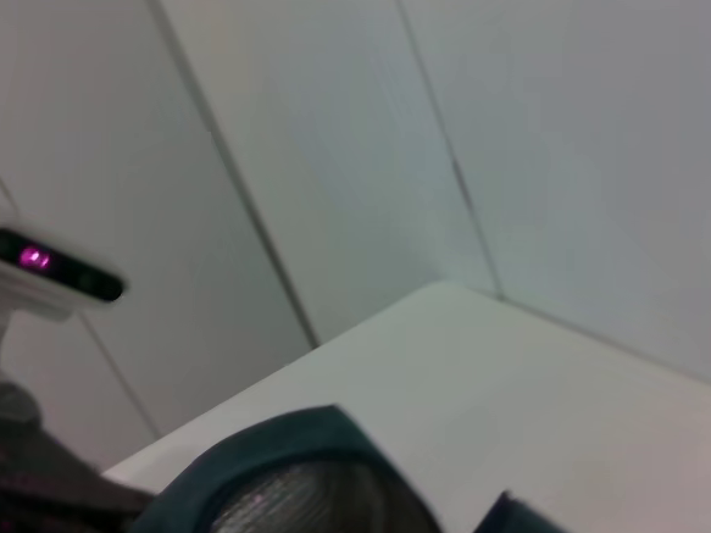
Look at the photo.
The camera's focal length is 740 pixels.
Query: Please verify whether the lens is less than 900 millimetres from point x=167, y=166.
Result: No.
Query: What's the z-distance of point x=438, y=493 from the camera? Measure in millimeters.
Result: 529 millimetres.
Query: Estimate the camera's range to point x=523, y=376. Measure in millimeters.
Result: 612 millimetres.
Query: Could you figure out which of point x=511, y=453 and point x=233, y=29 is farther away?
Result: Point x=233, y=29.
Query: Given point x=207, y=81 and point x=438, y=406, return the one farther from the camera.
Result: Point x=207, y=81.
